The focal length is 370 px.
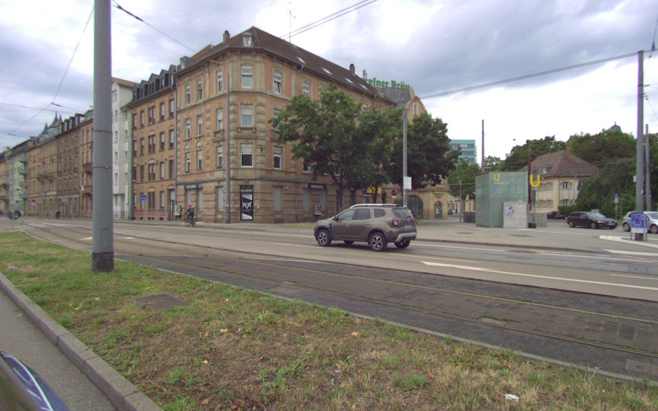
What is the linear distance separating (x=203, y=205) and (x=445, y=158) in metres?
27.3

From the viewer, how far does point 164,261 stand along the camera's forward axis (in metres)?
11.0

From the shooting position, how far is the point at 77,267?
29.8 ft

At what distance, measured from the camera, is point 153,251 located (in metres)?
13.6

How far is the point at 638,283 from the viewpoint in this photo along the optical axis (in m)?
7.40

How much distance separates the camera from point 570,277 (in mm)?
8063

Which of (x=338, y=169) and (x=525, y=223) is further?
(x=338, y=169)

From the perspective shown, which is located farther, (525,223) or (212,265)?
(525,223)

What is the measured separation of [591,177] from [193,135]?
60113 millimetres

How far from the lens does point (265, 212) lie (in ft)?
111

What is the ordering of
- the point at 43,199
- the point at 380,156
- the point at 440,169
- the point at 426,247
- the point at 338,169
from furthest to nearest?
the point at 43,199, the point at 440,169, the point at 380,156, the point at 338,169, the point at 426,247

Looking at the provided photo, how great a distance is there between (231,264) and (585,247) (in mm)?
13481

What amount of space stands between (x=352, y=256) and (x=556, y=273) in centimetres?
563

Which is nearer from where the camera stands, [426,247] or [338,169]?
[426,247]

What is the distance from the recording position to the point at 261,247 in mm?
14829

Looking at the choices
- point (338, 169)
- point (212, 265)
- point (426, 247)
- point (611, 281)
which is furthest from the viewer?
point (338, 169)

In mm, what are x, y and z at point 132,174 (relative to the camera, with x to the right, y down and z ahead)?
(-24334, -3689, 46102)

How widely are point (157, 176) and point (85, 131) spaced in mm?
27085

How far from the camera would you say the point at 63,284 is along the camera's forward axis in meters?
6.93

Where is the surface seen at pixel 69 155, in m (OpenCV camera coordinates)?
(-45.41, -8.44, 65.31)

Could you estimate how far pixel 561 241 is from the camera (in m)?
16.9

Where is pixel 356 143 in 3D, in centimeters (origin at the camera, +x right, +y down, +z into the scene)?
(217, -469, 2874)

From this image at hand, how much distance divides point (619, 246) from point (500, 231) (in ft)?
24.5
